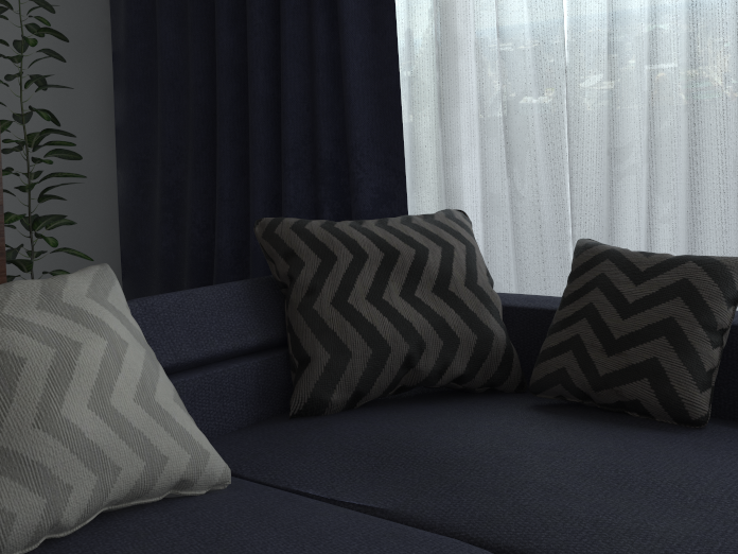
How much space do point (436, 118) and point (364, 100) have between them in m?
0.27

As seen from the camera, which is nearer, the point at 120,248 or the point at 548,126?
the point at 548,126

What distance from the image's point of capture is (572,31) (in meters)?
2.84

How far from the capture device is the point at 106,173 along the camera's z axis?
13.7 feet

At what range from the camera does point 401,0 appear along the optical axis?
10.7 feet

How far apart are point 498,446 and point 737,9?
150 cm

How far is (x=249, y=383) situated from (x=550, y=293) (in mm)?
1268

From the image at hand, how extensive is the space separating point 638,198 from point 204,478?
1711 mm

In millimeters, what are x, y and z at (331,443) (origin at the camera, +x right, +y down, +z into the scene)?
(-75, 324, 1894)

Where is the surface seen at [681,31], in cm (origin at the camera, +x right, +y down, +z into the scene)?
(90, -71, 268)

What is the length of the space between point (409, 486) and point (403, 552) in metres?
0.26

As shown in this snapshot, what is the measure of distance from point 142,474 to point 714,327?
3.82 feet

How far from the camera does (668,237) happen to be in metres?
2.79

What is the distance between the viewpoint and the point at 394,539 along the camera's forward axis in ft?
4.82

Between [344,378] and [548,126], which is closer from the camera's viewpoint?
[344,378]

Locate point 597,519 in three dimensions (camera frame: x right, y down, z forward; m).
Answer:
(0.34, 0.36, 1.48)

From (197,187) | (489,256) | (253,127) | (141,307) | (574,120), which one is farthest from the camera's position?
(197,187)

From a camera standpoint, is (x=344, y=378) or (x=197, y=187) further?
(x=197, y=187)

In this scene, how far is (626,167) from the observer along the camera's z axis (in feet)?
9.17

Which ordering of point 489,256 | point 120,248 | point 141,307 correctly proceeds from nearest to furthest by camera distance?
1. point 141,307
2. point 489,256
3. point 120,248

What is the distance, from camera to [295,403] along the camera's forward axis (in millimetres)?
2095

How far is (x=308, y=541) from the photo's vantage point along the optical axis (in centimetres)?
144

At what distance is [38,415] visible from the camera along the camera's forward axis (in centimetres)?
143
